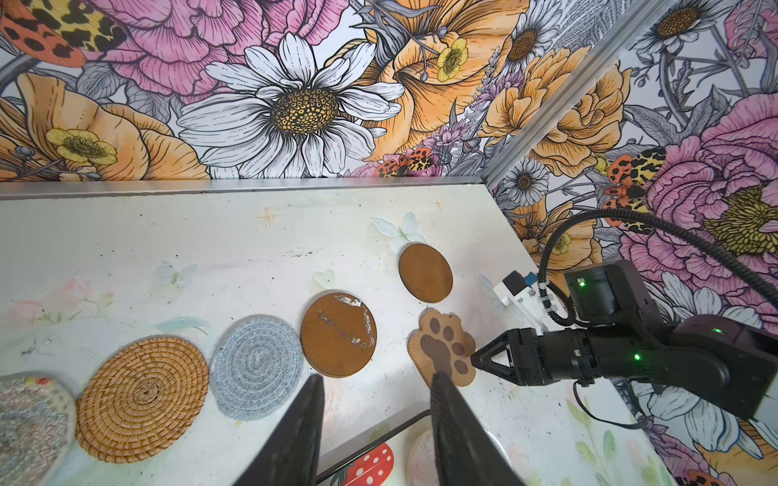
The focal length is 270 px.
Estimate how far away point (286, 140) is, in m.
0.46
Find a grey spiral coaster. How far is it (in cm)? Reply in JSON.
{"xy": [257, 360], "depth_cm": 33.6}
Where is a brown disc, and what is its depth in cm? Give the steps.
Location: (338, 335)
Endpoints: (302, 343), (375, 326)
Apparent span = √((375 - 302)² + (343 - 326)²) = 75 px
True span ≈ 10.7 cm
Depth = focal length × true span / apparent span = 270 × 10.7 / 75 = 38.5 cm
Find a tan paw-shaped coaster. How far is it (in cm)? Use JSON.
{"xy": [441, 346], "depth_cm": 44.2}
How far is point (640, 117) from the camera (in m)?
0.53
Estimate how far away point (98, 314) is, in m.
0.31
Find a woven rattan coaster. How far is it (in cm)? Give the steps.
Location: (142, 399)
Endpoints: (105, 363), (179, 437)
Apparent span = √((179 - 105)² + (437 - 363)²) = 105 px
True span ≈ 10.7 cm
Depth = focal length × true span / apparent span = 270 × 10.7 / 105 = 27.5 cm
